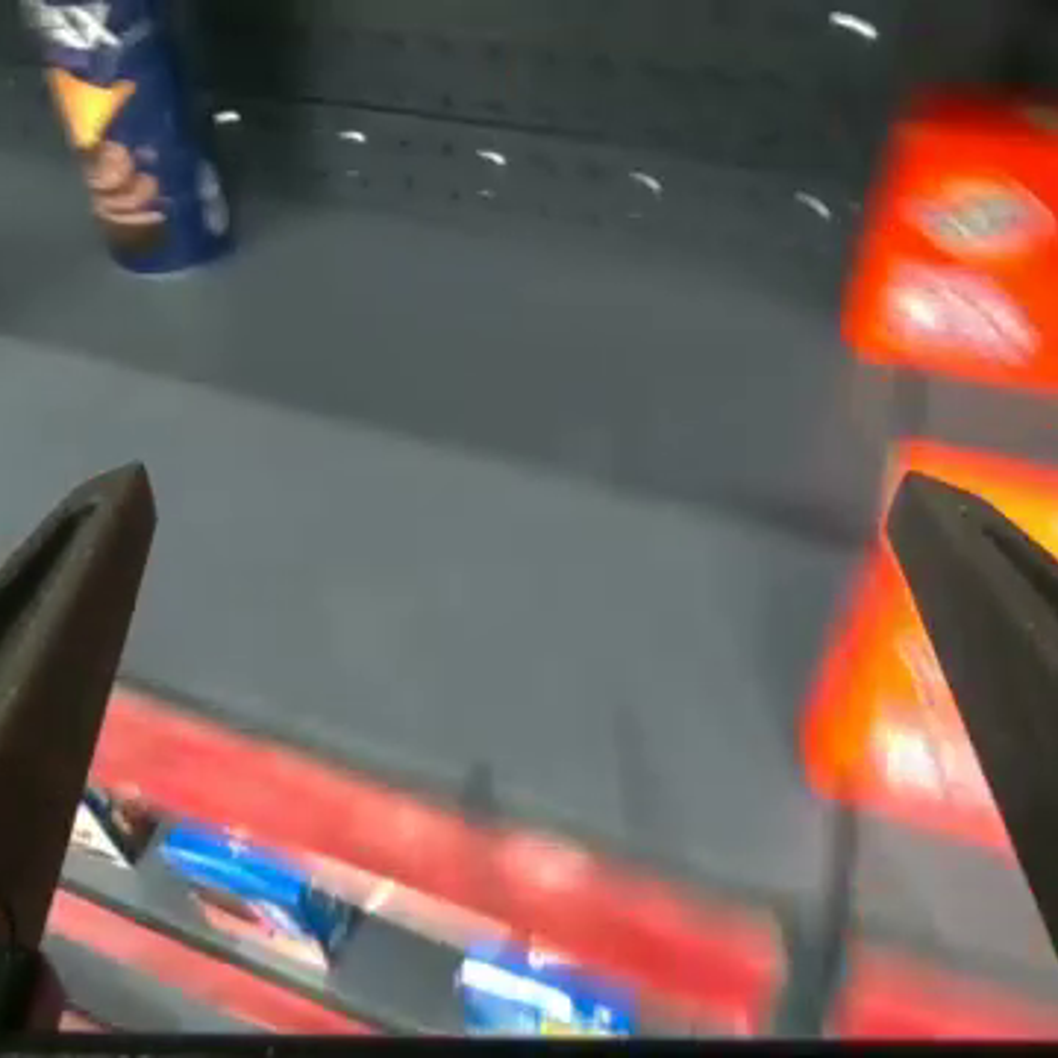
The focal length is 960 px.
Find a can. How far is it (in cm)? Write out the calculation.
Pixel: (116, 74)
Endpoints: (72, 144), (194, 110)
Apparent size = √((194 - 72)² + (144 - 110)²) = 127 px
Actual size ≈ 5.6 cm
Depth = focal length · actual size / apparent size = 960 · 5.6 / 127 = 42.3 cm
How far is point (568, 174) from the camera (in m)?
0.480
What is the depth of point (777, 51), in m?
0.421
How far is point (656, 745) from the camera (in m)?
0.305
